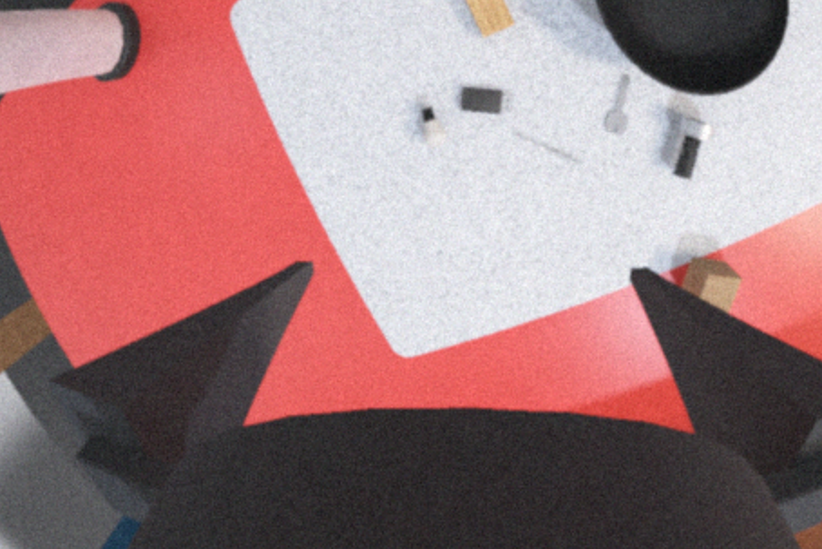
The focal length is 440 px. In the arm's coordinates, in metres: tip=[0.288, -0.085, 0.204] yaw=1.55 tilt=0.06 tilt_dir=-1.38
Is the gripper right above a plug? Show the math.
Plug: at (486, 100)
Spot straight below the gripper: (490, 135)
Offset right in the image ≈ -0.005 m
Offset up in the image ≈ 0.030 m
Image right, in the arm's axes = (cos(yaw), sin(yaw)) = (cos(1.55), sin(1.55)) = (0.021, 1.000)
Image up, in the arm's axes = (-sin(yaw), cos(yaw)) = (-1.000, 0.021)
Move = offset right · image right + offset up · image up = -0.005 · (0.021, 1.000) + 0.030 · (-1.000, 0.021) = (-0.030, -0.004) m
Target = tip + move = (0.288, -0.085) + (-0.030, -0.004) = (0.258, -0.089) m
Length of the move = √((-0.030)² + (-0.004)²) = 0.030 m
Lined up (within 0.02 m)? 0.030 ≥ 0.02, so no
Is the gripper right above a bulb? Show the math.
Bulb: at (433, 127)
Spot straight below the gripper: (490, 135)
Offset right in the image ≈ -0.046 m
Offset up in the image ≈ 0.008 m
Image right, in the arm's axes = (cos(yaw), sin(yaw)) = (cos(1.55), sin(1.55)) = (0.021, 1.000)
Image up, in the arm's axes = (-sin(yaw), cos(yaw)) = (-1.000, 0.021)
Move = offset right · image right + offset up · image up = -0.046 · (0.021, 1.000) + 0.008 · (-1.000, 0.021) = (-0.009, -0.046) m
Target = tip + move = (0.288, -0.085) + (-0.009, -0.046) = (0.279, -0.131) m
Length of the move = √((-0.009)² + (-0.046)²) = 0.047 m
Lined up (within 0.02 m)? 0.047 ≥ 0.02, so no
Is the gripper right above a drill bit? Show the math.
Drill bit: at (554, 153)
Spot straight below the gripper: (490, 135)
Offset right in the image ≈ 0.054 m
Offset up in the image ≈ -0.012 m
Image right, in the arm's axes = (cos(yaw), sin(yaw)) = (cos(1.55), sin(1.55)) = (0.021, 1.000)
Image up, in the arm's axes = (-sin(yaw), cos(yaw)) = (-1.000, 0.021)
Move = offset right · image right + offset up · image up = 0.054 · (0.021, 1.000) + (-0.012) · (-1.000, 0.021) = (0.013, 0.054) m
Target = tip + move = (0.288, -0.085) + (0.013, 0.054) = (0.301, -0.031) m
Length of the move = √(0.013² + 0.054²) = 0.056 m
Lined up (within 0.02 m)? 0.056 ≥ 0.02, so no
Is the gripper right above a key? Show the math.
Key: at (618, 115)
Spot straight below the gripper: (490, 135)
Offset right in the image ≈ 0.108 m
Offset up in the image ≈ 0.023 m
Image right, in the arm's axes = (cos(yaw), sin(yaw)) = (cos(1.55), sin(1.55)) = (0.021, 1.000)
Image up, in the arm's axes = (-sin(yaw), cos(yaw)) = (-1.000, 0.021)
Move = offset right · image right + offset up · image up = 0.108 · (0.021, 1.000) + 0.023 · (-1.000, 0.021) = (-0.021, 0.108) m
Target = tip + move = (0.288, -0.085) + (-0.021, 0.108) = (0.267, 0.023) m
Length of the move = √((-0.021)² + 0.108²) = 0.110 m
Lined up (within 0.02 m)? 0.110 ≥ 0.02, so no
